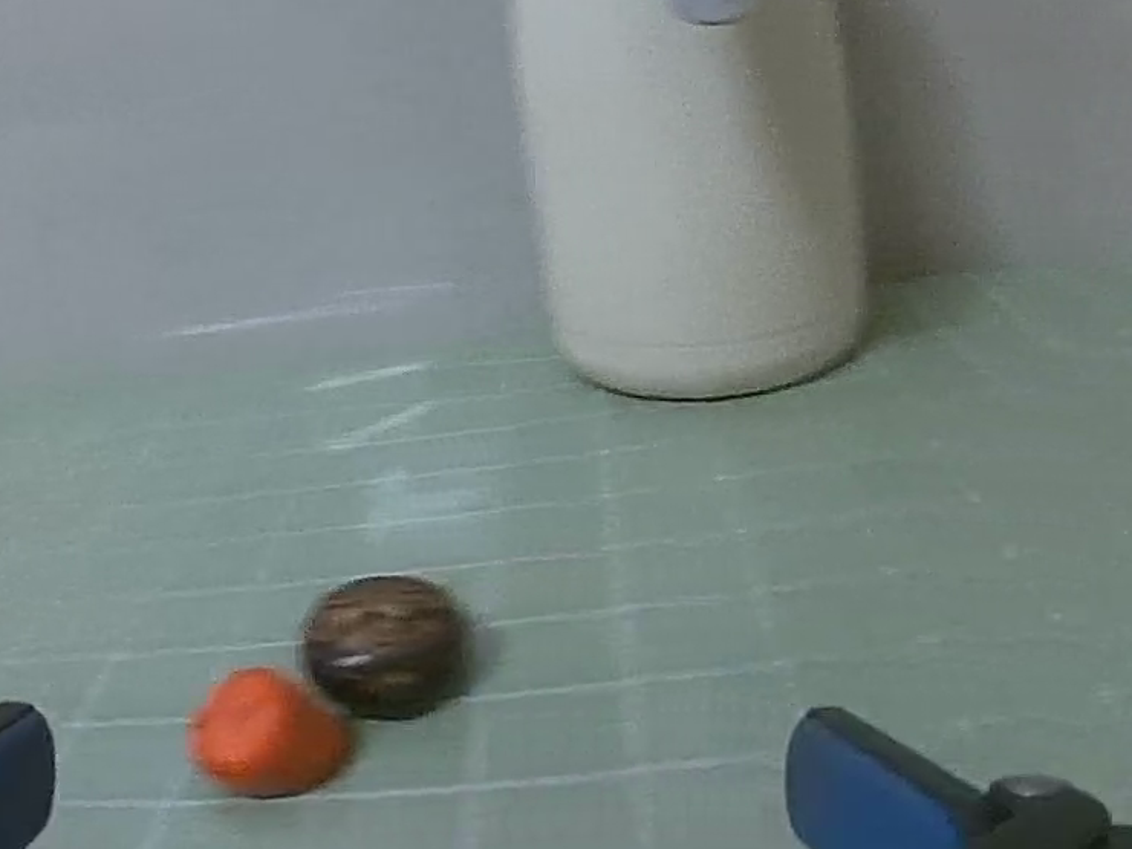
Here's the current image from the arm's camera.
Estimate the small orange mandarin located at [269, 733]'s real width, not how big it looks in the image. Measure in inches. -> around 1.3 in
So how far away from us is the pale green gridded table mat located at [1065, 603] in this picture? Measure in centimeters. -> around 25.3 cm
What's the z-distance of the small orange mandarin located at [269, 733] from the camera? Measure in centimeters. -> around 24.3 cm
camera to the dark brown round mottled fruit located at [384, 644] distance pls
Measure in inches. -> around 10.4 in
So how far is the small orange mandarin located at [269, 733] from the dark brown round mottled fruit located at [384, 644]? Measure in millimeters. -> around 37 mm
